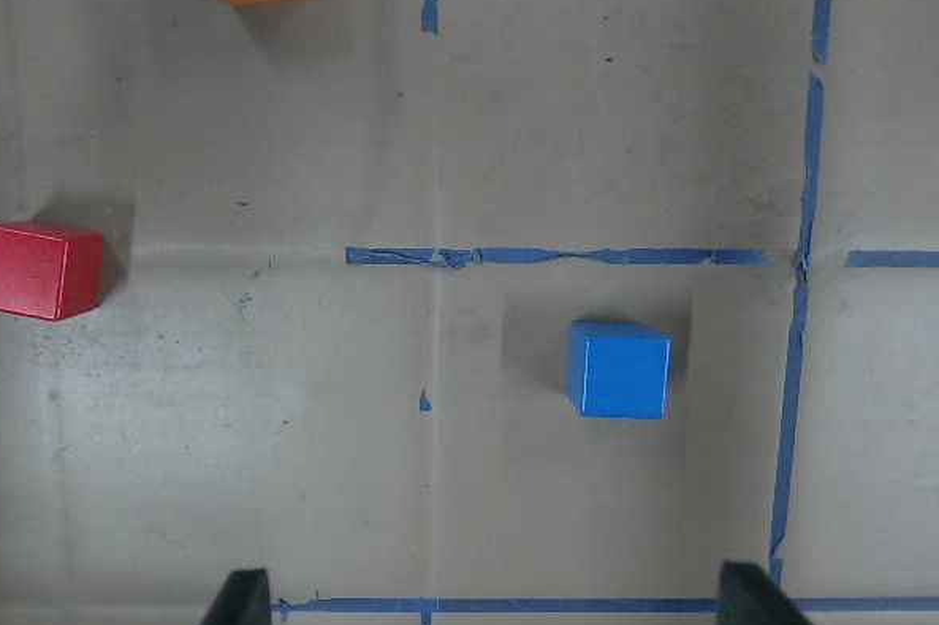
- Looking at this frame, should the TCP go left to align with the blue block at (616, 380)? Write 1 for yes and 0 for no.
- 0
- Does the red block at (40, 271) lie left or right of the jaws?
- Hmm, left.
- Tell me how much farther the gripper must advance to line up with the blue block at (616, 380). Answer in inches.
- I'd say 10.4 inches.
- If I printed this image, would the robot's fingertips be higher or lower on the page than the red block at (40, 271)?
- In the image, the robot's fingertips appear lower than the red block at (40, 271).
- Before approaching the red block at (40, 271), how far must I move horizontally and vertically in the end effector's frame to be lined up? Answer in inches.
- Go 9.3 inches to the left and 2.2 inches up.
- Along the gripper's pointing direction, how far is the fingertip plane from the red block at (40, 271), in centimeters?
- I'd say 26.3 centimeters.
